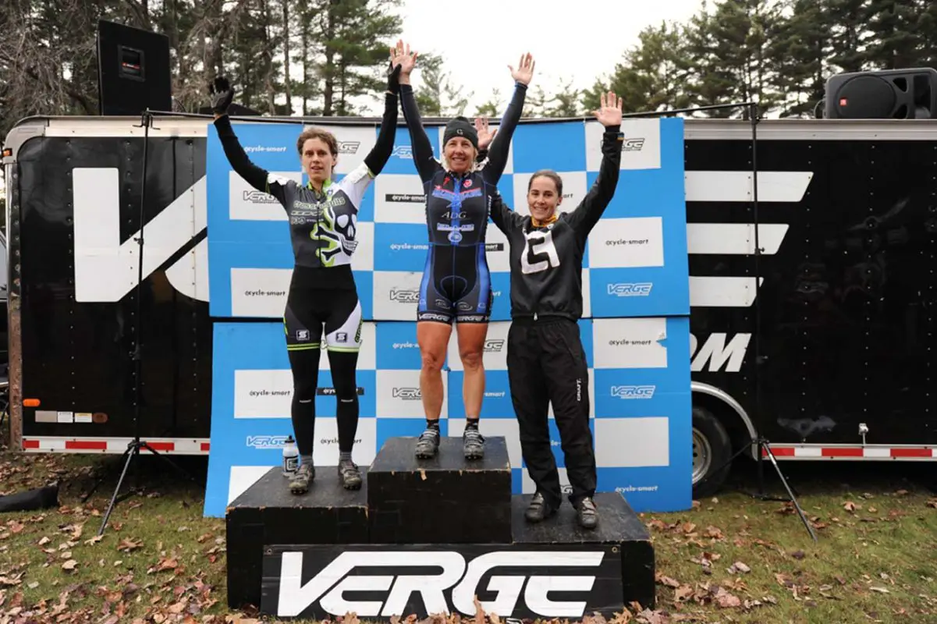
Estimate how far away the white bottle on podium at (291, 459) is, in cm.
315.0
